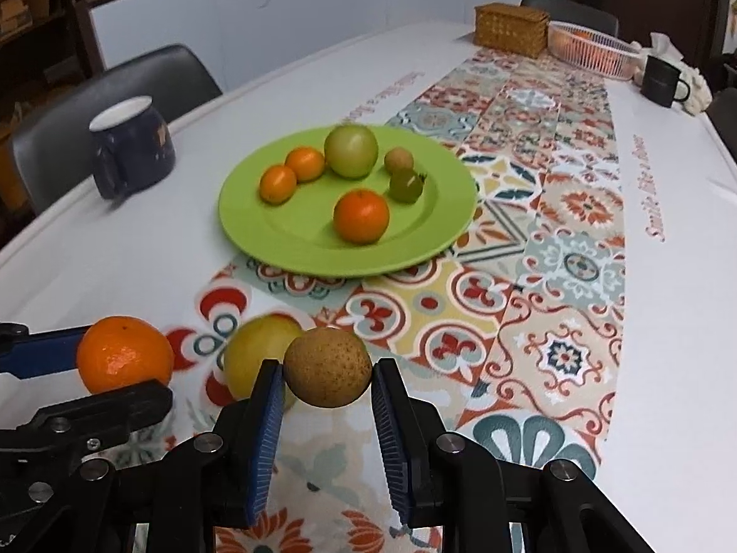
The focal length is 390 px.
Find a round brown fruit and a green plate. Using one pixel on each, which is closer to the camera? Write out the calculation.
Round brown fruit: at (327, 365), depth: about 10.8 cm
Green plate: at (296, 237), depth: about 29.7 cm
Depths: 10.8 < 29.7
Closer: round brown fruit
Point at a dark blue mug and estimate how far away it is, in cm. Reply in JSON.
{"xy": [135, 152], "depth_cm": 35.6}
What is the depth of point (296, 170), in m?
0.338
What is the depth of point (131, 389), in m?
0.119
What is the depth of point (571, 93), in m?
0.533
